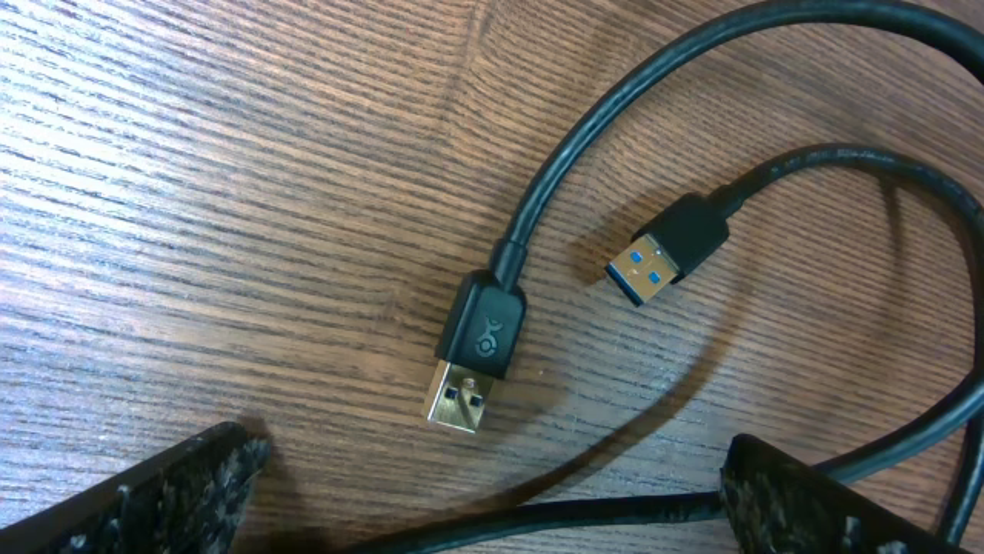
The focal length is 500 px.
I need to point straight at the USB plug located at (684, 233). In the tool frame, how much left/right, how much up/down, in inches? right by 1.8, then up by 1.2
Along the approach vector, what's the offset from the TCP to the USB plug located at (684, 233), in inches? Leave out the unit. 1.4
